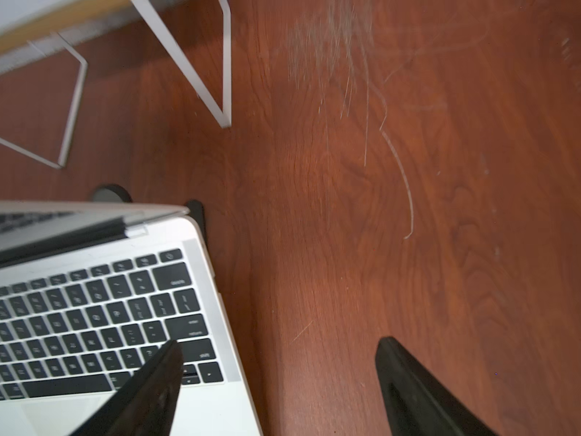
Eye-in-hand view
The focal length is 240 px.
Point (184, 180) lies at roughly 311 millimeters from the camera.
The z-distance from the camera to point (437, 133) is 250 millimeters.
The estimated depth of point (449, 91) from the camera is 259 millimeters.
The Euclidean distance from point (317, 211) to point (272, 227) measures 50 millimeters.
